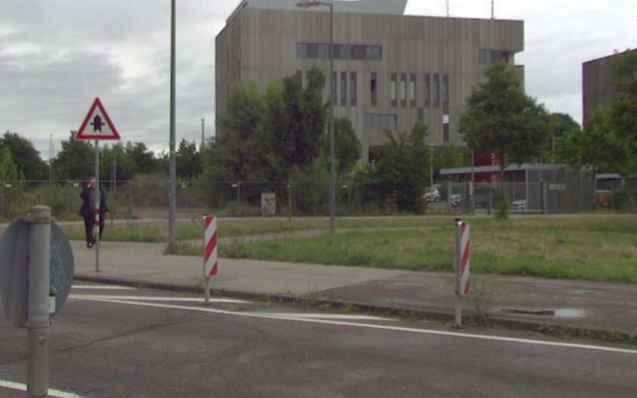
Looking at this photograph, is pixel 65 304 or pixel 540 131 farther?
pixel 540 131

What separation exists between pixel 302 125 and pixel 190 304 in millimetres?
21177

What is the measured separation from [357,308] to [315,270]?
4.94 metres

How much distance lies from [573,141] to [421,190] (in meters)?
13.0

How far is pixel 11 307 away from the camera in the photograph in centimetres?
1069

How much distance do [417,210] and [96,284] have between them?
3574 centimetres

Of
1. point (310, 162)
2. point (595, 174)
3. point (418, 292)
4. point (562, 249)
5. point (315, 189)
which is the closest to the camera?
point (418, 292)

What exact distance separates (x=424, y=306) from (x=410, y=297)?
0.88 metres

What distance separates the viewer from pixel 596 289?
39.0 feet

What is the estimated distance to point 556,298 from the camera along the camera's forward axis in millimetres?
11208

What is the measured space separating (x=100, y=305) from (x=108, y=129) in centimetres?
329

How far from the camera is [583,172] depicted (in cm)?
5196

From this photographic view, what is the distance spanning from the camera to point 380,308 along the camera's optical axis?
1027cm

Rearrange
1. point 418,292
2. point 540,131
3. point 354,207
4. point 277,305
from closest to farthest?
point 277,305
point 418,292
point 540,131
point 354,207

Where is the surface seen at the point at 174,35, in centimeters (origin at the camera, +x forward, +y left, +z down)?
(1634, 321, -353)

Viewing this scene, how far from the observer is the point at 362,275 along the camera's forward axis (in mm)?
13782

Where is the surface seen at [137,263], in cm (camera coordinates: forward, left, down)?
(1769, 435, 151)

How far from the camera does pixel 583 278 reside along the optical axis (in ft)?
42.7

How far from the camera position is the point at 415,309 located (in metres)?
9.94

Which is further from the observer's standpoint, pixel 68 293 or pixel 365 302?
pixel 68 293

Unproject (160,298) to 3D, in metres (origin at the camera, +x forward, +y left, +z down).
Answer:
(11.16, 2.38, 1.46)

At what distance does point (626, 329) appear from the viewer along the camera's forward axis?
8624 mm
